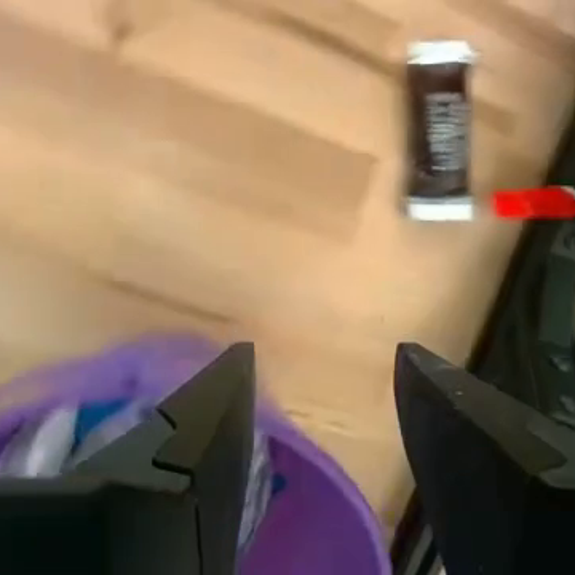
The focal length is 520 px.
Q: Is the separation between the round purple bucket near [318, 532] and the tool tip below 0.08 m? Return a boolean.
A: False
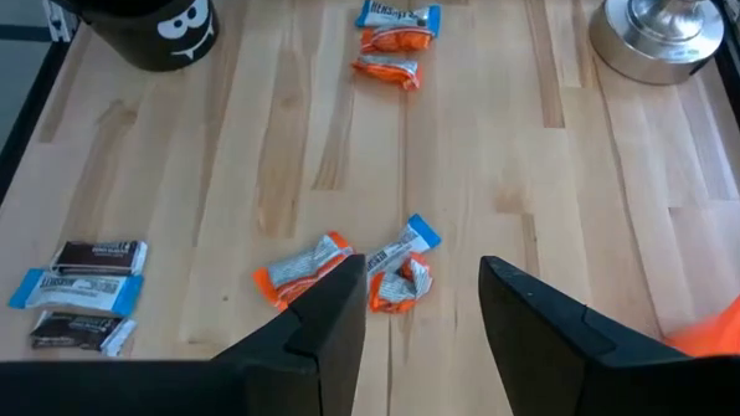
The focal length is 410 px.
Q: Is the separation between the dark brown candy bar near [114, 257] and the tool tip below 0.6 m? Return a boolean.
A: True
